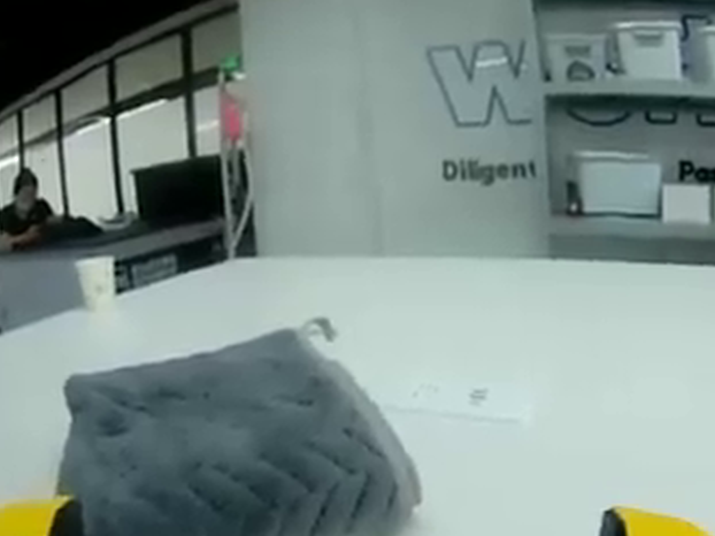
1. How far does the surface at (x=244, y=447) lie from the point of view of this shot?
approximately 8.6 inches
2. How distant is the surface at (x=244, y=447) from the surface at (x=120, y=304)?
approximately 26.6 inches
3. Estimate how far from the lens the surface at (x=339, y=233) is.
approximately 111.2 inches
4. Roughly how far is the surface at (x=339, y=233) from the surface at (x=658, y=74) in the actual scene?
approximately 75.2 inches
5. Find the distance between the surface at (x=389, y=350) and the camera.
approximately 19.7 inches
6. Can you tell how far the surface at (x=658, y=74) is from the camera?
approximately 60.8 inches
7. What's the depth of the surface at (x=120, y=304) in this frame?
approximately 31.0 inches
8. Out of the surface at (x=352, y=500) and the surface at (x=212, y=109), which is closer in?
the surface at (x=352, y=500)
